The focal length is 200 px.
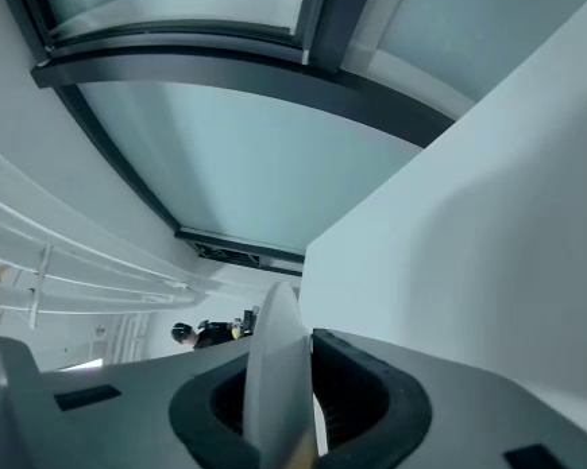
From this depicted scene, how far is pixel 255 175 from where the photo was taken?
0.895m

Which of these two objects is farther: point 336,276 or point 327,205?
point 327,205

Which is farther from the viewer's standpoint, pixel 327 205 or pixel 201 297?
pixel 201 297

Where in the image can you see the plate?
(277,359)

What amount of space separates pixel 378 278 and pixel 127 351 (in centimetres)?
429.9

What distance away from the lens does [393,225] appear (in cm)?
24.0

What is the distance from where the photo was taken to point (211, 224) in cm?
168.4

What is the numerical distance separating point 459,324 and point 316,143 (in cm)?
65.4

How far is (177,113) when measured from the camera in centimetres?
58.6

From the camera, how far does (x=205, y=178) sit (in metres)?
0.983

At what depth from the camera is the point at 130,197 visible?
1082 mm

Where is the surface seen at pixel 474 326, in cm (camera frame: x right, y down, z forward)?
(12.6, 6.6, 10.6)

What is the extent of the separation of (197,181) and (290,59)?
2.764ft

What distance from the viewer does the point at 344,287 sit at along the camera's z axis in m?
0.343

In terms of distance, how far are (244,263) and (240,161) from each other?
2286 millimetres

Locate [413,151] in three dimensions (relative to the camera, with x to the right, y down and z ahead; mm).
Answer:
(397, -277, 587)

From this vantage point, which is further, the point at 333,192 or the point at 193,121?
the point at 333,192

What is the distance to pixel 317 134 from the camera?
60.9cm
